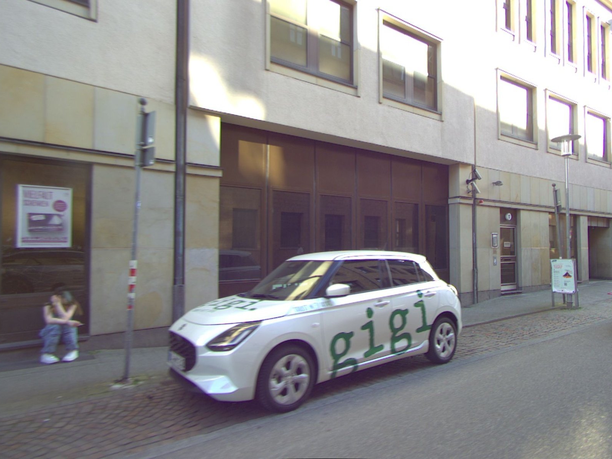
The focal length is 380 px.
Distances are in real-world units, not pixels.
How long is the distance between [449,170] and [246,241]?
774cm

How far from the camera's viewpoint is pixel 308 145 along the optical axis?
28.3ft

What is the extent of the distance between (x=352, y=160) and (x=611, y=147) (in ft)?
48.5

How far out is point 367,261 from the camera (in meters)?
4.83

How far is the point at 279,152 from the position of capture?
832cm

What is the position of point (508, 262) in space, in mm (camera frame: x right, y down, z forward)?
(7138, 1118, 12843)

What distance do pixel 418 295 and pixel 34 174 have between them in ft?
18.6

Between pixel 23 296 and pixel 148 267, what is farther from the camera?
pixel 148 267

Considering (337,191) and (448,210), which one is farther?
(448,210)

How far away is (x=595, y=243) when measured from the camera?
16.5 meters

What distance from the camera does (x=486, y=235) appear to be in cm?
1165

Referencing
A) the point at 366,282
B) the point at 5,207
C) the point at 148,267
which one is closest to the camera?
the point at 366,282

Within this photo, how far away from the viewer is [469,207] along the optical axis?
11.3 metres

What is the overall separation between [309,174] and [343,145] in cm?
130

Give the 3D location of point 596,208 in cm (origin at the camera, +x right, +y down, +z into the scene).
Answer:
(1250, -87, 1547)

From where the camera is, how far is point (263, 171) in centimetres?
812

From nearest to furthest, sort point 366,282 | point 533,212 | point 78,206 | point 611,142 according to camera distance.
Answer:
point 366,282
point 78,206
point 533,212
point 611,142

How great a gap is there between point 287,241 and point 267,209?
7.69 meters

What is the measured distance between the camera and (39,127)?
5.64 m

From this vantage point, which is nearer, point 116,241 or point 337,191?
point 116,241

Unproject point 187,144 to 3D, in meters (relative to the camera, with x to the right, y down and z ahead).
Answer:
(-2.10, -1.45, 6.86)

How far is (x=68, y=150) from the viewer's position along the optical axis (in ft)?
19.1

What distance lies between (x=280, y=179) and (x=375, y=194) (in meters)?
2.77
